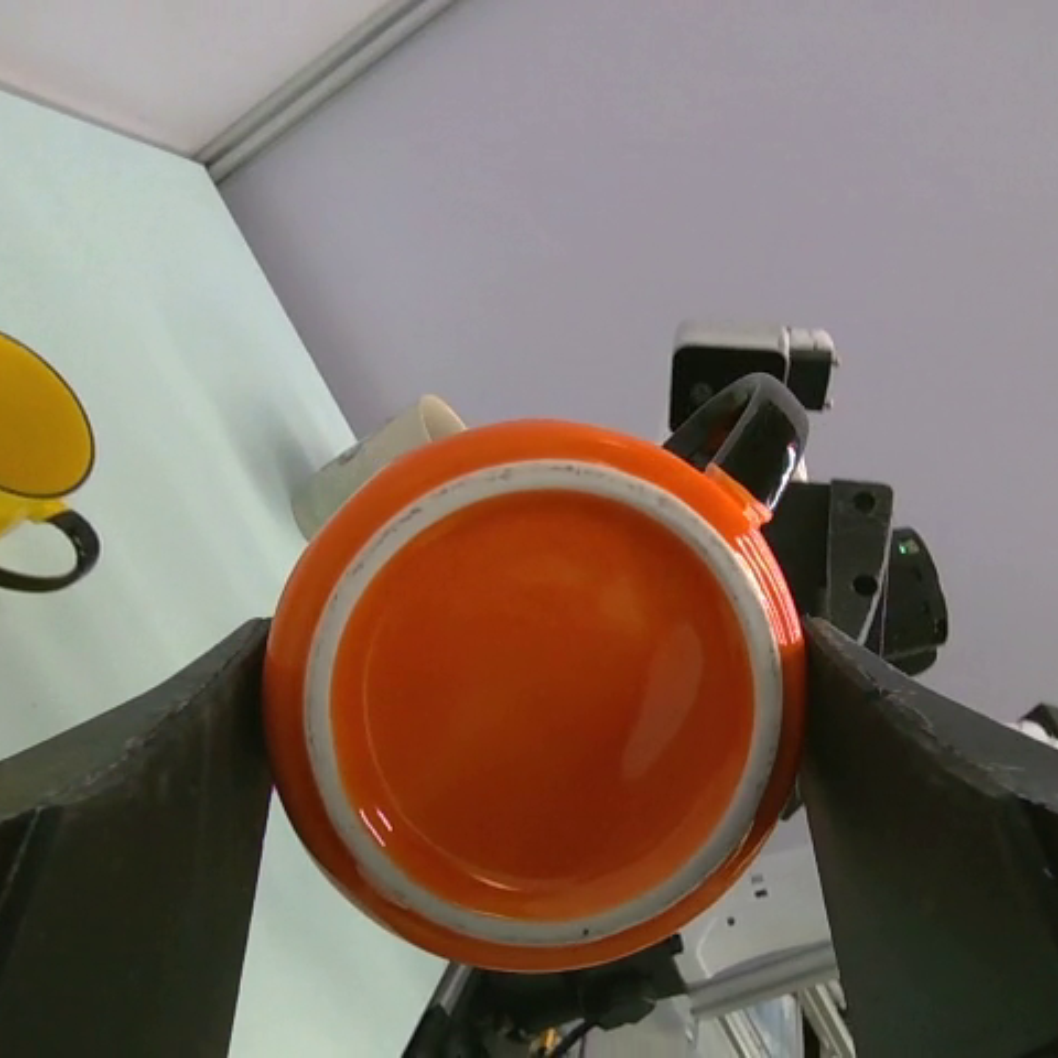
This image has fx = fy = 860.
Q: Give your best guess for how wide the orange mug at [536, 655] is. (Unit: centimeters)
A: It's about 7.7 centimeters across.
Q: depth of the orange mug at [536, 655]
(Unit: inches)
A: It's roughly 5.0 inches from the lens.
